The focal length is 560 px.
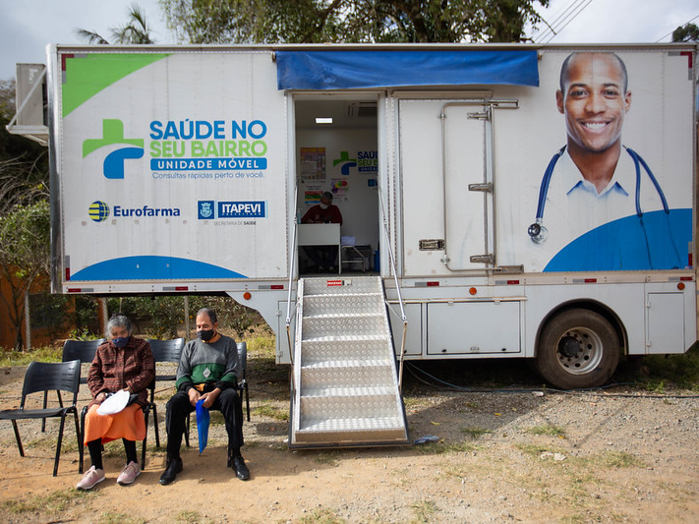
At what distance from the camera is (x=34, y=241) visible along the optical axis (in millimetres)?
9847

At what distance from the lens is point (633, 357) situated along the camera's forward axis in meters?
7.14

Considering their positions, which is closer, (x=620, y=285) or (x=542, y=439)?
(x=542, y=439)

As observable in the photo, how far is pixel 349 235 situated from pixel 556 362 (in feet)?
11.7

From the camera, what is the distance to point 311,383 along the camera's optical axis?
5113 millimetres

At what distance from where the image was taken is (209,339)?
15.4ft

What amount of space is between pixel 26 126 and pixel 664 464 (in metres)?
6.85

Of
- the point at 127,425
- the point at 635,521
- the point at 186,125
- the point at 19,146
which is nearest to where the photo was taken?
the point at 635,521

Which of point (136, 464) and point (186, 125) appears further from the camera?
point (186, 125)

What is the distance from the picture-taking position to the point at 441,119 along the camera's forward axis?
6153mm

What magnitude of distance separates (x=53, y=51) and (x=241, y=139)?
7.00 feet

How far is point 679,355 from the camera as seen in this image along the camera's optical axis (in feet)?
25.9

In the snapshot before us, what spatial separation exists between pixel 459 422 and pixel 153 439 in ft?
9.47

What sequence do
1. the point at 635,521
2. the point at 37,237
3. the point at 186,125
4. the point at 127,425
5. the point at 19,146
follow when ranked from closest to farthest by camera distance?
the point at 635,521, the point at 127,425, the point at 186,125, the point at 37,237, the point at 19,146

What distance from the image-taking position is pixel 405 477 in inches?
164

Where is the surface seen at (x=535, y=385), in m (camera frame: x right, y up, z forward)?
(2.20, -1.47, 6.68)

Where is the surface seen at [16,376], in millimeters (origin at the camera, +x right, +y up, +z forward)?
(-4638, -1587, 7768)

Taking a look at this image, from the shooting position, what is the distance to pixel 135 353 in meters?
4.56

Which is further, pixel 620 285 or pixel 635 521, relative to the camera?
pixel 620 285

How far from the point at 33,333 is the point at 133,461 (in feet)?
32.1

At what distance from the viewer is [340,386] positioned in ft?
16.9

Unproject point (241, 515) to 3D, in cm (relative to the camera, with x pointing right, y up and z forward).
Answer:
(-70, -164, 362)

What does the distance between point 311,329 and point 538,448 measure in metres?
2.32
